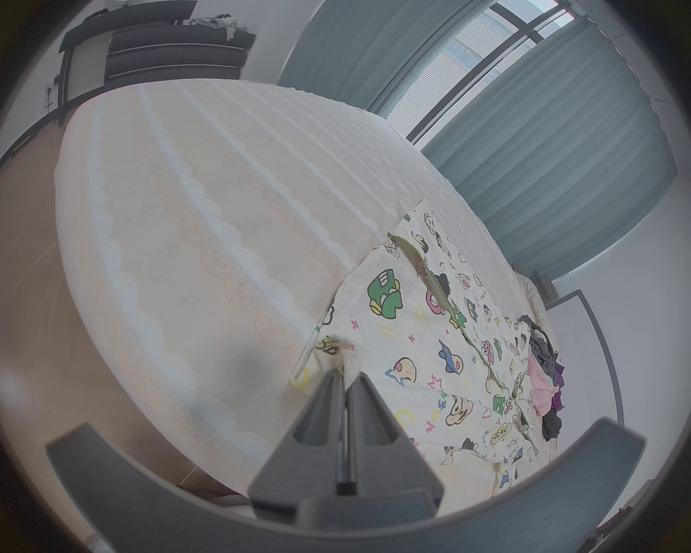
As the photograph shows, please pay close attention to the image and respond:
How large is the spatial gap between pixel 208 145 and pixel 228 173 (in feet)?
0.183

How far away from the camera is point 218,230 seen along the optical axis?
12.1 centimetres

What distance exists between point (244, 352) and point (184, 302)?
4.6 centimetres

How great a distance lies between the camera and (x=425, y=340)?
180 millimetres

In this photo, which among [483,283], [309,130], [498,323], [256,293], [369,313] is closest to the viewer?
[256,293]

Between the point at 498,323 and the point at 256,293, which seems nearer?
the point at 256,293

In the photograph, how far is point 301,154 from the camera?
0.767 feet

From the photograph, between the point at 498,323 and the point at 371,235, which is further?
the point at 498,323

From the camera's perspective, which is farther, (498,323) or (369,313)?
(498,323)

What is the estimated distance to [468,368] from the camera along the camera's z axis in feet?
0.673

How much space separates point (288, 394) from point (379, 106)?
187.4cm

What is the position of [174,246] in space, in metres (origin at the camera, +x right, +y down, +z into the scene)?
(-0.113, -0.020, 0.097)

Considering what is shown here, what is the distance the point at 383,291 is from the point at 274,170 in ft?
0.581

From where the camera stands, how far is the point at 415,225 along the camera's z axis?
303 mm

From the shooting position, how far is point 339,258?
0.577 feet

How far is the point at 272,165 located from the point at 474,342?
1.198 ft

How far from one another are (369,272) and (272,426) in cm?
14.4

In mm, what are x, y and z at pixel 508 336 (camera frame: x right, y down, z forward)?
(403, 146, 360)

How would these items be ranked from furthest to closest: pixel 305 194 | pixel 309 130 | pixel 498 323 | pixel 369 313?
pixel 498 323
pixel 309 130
pixel 305 194
pixel 369 313

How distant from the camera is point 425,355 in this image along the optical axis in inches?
6.62

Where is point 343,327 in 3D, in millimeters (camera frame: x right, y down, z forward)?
(-1, 37, 135)

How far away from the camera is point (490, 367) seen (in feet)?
0.780

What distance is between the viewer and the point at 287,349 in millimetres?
111
